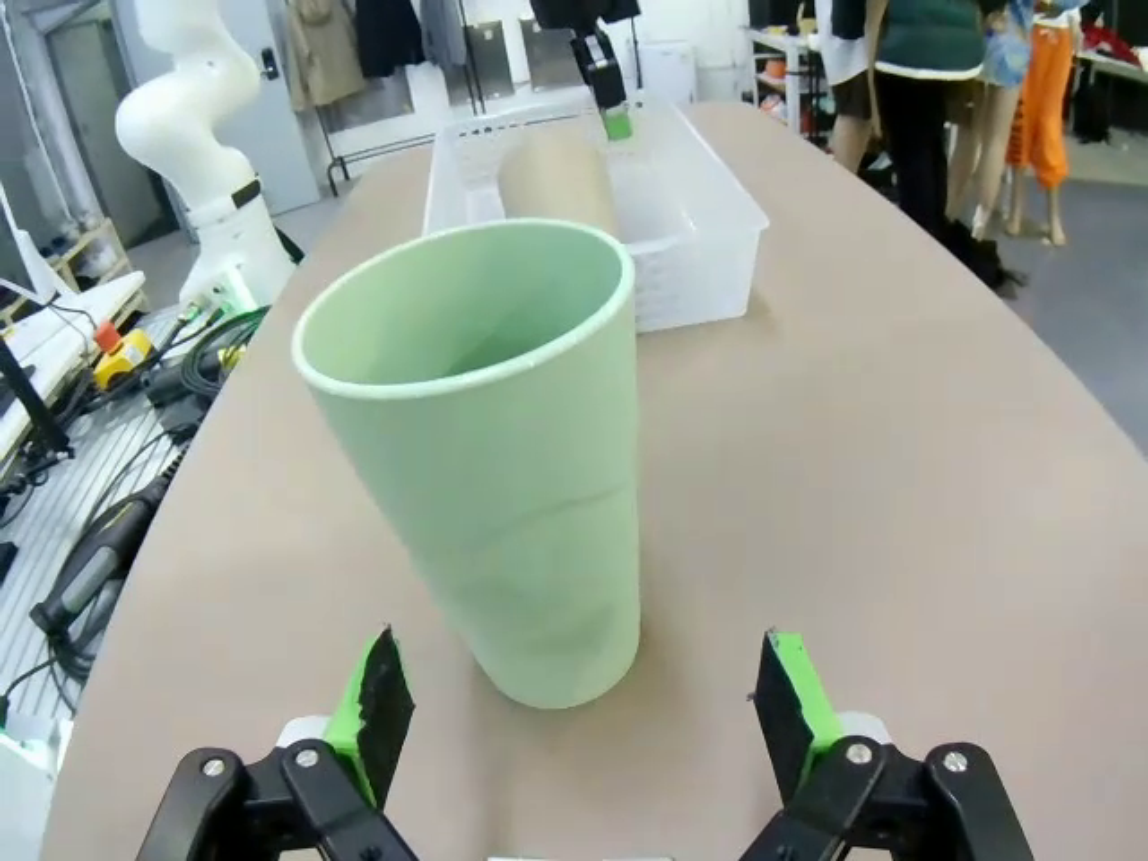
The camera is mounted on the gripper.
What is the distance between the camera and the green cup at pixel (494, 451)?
Roughly 13.4 centimeters.
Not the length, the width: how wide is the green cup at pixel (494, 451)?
Roughly 7.0 centimeters.
